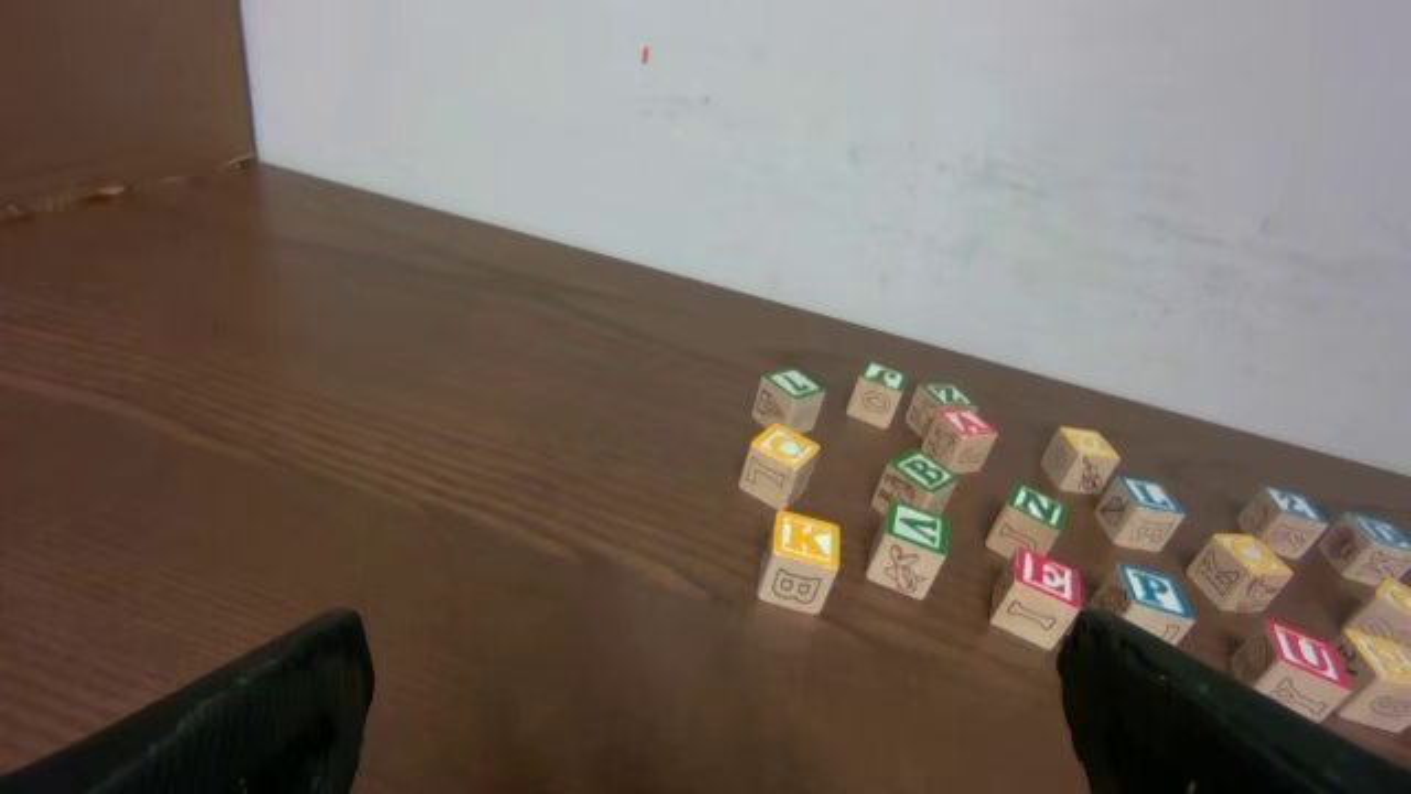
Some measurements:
Input: If the wooden cube at pixel x=805, y=543 were turned to face the block at pixel x=1237, y=572, would it be facing to the right or left in the photo?
Output: Right.
Input: Cutting the photo along a vertical line between the block at pixel x=1237, y=572 and the wooden cube at pixel x=805, y=543, which half, left or right, would the block at pixel x=1237, y=572 end up in?
Output: Right.
